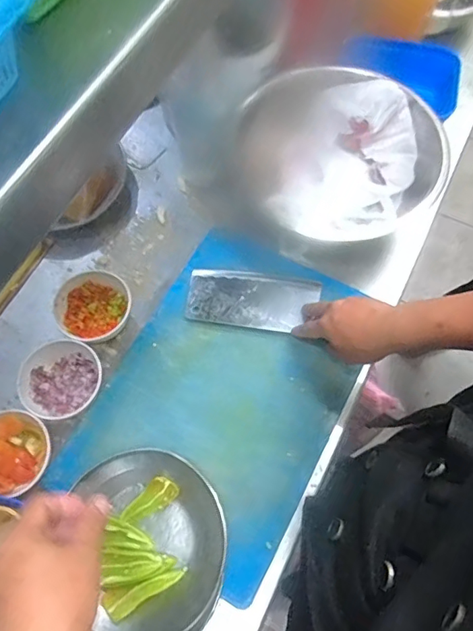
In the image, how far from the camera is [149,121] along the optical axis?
0.919 meters

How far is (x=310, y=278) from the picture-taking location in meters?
0.741

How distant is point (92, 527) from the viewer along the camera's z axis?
0.372m

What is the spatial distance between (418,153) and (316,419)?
42.9 centimetres

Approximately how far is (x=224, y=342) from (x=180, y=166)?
33.6 centimetres

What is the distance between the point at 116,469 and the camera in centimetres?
60.7

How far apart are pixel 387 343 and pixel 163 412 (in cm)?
30.5

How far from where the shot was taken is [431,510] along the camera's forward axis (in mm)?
316

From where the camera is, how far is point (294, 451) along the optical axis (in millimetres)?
641

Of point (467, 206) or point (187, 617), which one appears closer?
point (187, 617)

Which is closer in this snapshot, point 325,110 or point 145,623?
point 145,623

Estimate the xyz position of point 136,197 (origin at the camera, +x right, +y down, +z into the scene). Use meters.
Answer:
(-0.167, -0.196, 0.840)

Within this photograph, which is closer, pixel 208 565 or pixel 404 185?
pixel 208 565

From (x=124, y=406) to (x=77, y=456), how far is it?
8.6 cm

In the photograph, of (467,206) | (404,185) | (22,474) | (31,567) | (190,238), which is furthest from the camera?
(467,206)

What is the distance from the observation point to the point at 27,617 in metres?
0.292

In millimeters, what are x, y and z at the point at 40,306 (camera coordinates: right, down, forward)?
(-297, -14, 759)

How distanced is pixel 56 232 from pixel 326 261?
43.0 cm

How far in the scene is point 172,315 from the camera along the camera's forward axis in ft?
2.390

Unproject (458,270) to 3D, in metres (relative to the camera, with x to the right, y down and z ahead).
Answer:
(0.758, -0.153, 1.718)

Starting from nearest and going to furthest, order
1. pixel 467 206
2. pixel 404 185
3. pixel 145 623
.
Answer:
pixel 145 623, pixel 404 185, pixel 467 206

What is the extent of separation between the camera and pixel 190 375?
27.17 inches

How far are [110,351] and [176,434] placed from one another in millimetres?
162
